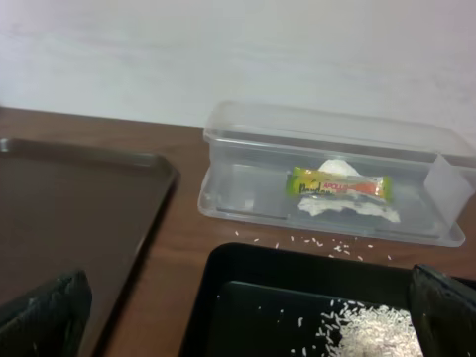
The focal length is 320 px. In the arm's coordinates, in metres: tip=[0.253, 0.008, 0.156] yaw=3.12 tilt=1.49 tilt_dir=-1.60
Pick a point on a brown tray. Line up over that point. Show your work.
Brown tray: at (43, 208)
Going straight down, the gripper lands: below the picture
Error right in the picture ≈ -0.224 m
Error up in the picture ≈ 0.238 m
Picture right, in the arm's axes = (cos(yaw), sin(yaw)) = (cos(3.12), sin(3.12)) = (-1.000, 0.022)
Picture up, in the arm's axes = (-sin(yaw), cos(yaw)) = (-0.022, -1.000)
Move = error right × picture right + error up × picture up = -0.224 × (-1.000, 0.022) + 0.238 × (-0.022, -1.000) = (0.219, -0.243) m
New position = tip + move = (0.253, 0.008) + (0.219, -0.243) = (0.472, -0.235) m
Distance to move = √(0.219² + (-0.243)²) = 0.327 m
Already lined up (within 0.02 m)? 0.327 ≥ 0.02, so no
